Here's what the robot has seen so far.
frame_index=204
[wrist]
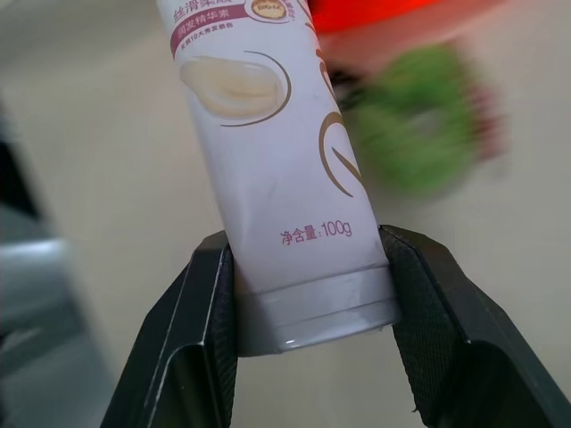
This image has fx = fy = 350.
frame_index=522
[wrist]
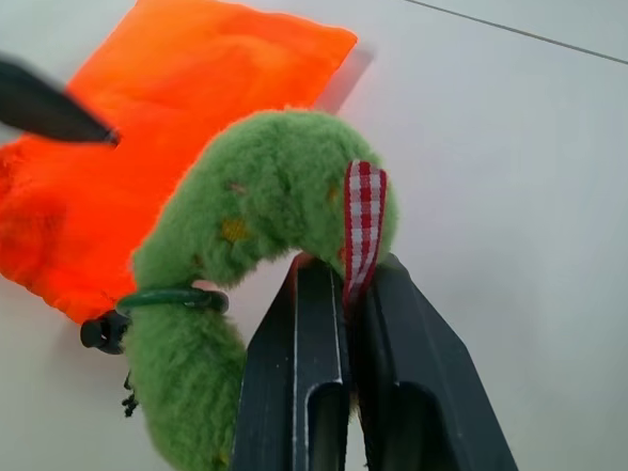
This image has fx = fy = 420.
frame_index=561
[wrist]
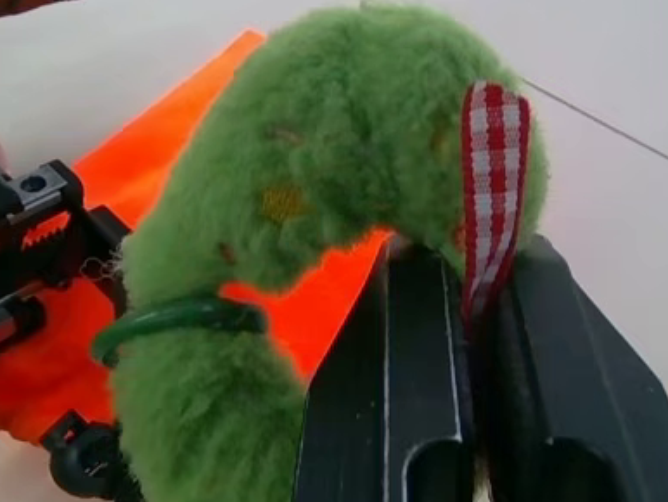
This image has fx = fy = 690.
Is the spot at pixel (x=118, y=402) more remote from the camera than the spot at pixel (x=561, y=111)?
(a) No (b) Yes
a

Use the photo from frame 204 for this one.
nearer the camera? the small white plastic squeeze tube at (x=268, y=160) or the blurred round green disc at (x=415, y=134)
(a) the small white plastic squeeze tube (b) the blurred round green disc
a

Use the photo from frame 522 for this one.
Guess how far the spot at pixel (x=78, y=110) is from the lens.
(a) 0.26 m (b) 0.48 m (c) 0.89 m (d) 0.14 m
d

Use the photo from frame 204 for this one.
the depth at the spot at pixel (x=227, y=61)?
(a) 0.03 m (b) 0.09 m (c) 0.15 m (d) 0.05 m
b

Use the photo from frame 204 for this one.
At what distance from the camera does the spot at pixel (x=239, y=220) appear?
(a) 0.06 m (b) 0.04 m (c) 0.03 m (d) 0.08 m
d

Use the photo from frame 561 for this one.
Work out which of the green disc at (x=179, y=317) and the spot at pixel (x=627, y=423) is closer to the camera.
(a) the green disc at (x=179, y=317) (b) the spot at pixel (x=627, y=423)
b

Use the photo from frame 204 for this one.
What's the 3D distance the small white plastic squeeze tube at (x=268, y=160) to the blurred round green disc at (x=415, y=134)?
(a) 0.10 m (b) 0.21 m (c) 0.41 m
a

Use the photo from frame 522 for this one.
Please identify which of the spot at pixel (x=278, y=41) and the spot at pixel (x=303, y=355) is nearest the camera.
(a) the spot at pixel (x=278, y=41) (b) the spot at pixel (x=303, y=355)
b

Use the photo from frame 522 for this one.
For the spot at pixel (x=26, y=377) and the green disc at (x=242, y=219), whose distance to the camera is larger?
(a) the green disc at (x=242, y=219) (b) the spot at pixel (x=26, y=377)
b

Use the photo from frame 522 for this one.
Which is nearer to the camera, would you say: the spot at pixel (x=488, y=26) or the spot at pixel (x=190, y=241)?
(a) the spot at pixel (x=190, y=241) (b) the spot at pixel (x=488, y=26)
a

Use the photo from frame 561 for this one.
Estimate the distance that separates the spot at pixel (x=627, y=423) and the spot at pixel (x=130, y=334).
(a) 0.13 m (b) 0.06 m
b

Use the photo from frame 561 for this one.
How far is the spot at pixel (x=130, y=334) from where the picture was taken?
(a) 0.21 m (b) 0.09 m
b

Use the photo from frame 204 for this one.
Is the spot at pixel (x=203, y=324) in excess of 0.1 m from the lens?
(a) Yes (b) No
b

